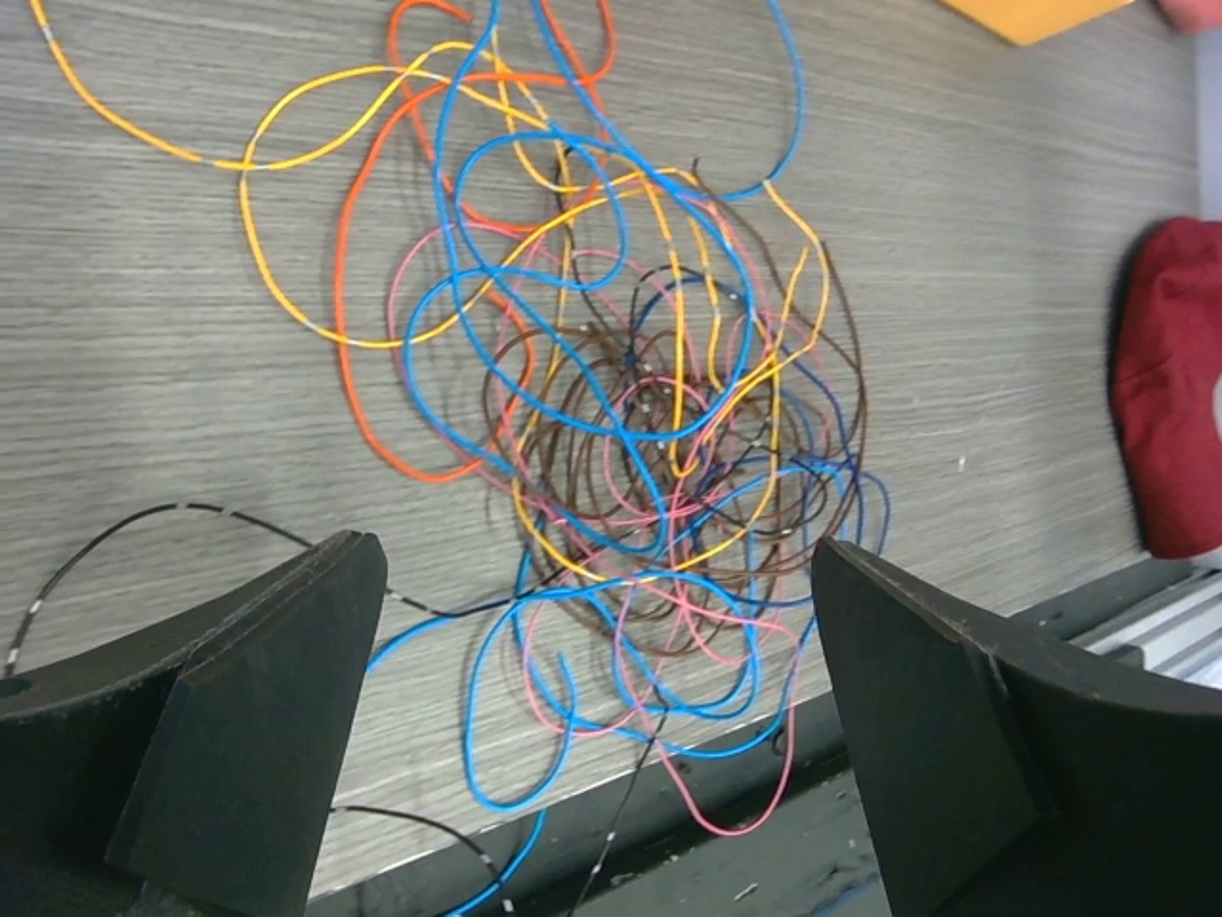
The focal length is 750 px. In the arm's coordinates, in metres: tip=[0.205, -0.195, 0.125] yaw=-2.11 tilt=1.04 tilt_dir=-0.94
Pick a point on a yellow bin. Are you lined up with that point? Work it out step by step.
Yellow bin: at (1024, 29)
Spot straight below the gripper: (406, 529)
Offset right in the picture ≈ 0.343 m
Offset up in the picture ≈ 0.274 m
Picture right, in the arm's axes = (cos(yaw), sin(yaw)) = (cos(-2.11), sin(-2.11)) = (-0.513, -0.858)
Picture up, in the arm's axes = (-sin(yaw), cos(yaw)) = (0.858, -0.513)
Move = offset right × picture right + offset up × picture up = 0.343 × (-0.513, -0.858) + 0.274 × (0.858, -0.513) = (0.059, -0.435) m
New position = tip + move = (0.205, -0.195) + (0.059, -0.435) = (0.264, -0.630) m
Distance to move = √(0.059² + (-0.435)²) = 0.439 m
Lined up (within 0.02 m)? 0.439 ≥ 0.02, so no
